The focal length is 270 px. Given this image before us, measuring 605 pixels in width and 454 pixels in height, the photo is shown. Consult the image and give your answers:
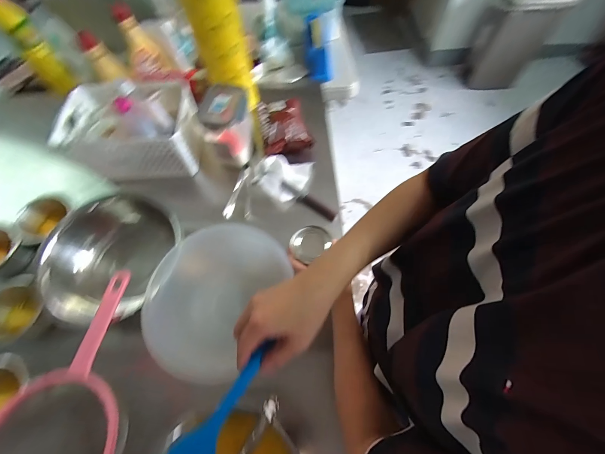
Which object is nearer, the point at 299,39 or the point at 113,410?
the point at 113,410

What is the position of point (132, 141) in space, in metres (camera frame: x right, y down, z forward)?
(-0.360, -0.180, 0.562)

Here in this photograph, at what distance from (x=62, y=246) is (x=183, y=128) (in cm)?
32.1

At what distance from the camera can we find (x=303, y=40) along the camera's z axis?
0.970 meters

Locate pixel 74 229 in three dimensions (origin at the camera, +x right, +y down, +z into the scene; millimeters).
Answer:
(-427, 5, 497)

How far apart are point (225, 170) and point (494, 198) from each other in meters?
0.601

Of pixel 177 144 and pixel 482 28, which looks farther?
pixel 482 28

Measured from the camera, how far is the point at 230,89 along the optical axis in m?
0.592

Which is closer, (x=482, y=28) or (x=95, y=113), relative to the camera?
(x=95, y=113)

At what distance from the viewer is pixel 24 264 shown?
60.1cm

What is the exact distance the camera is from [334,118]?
5.278ft

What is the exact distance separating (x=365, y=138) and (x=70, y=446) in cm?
171.1

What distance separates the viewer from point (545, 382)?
14.6 centimetres

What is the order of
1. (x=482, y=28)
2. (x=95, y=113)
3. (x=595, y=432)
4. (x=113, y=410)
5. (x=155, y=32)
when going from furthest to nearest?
1. (x=482, y=28)
2. (x=155, y=32)
3. (x=95, y=113)
4. (x=113, y=410)
5. (x=595, y=432)

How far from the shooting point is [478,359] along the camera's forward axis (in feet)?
0.606

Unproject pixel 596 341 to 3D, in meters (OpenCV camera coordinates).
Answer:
(0.154, 0.060, 0.139)

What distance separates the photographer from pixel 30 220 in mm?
554

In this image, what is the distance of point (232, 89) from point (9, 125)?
890mm

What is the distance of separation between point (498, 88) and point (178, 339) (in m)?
2.211

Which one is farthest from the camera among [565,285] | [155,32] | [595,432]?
[155,32]

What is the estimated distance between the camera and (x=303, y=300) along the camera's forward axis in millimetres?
269

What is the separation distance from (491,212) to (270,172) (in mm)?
493

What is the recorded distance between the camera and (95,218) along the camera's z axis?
1.705 feet
